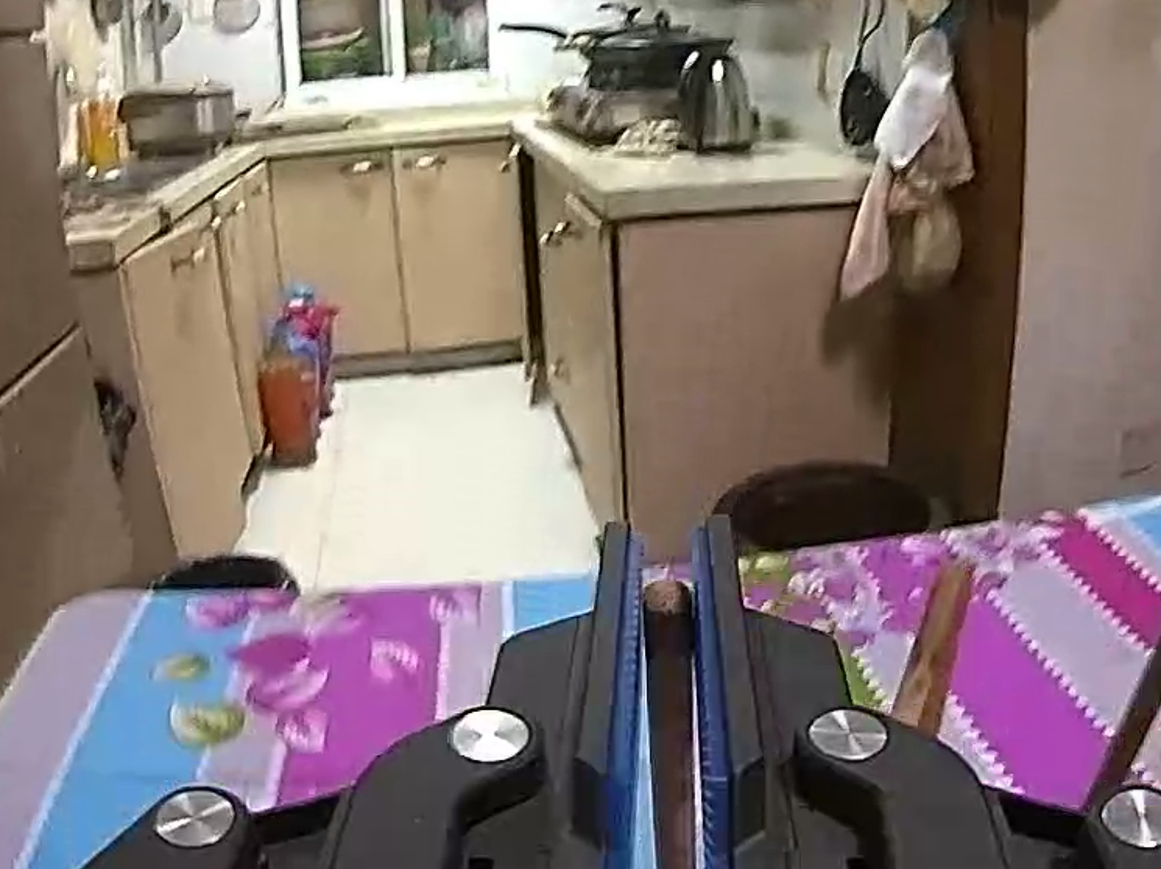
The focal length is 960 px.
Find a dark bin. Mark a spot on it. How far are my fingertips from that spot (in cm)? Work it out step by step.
Where the fingertips would meet: at (659, 546), depth ≈ 13.1 cm
Dark bin: at (789, 503), depth ≈ 163.6 cm
Forward = object depth - fingertip depth = 163.6 - 13.1 = 150.5 cm
Right of the fingertips ≈ 22.4 cm
Down from the fingertips ≈ 32.6 cm
Distance = √(forward² + right² + down²) = √(150.5² + 22.4² + 32.6²) = 155.6 cm
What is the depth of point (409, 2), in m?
3.208
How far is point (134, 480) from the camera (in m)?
1.427
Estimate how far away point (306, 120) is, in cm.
287.7
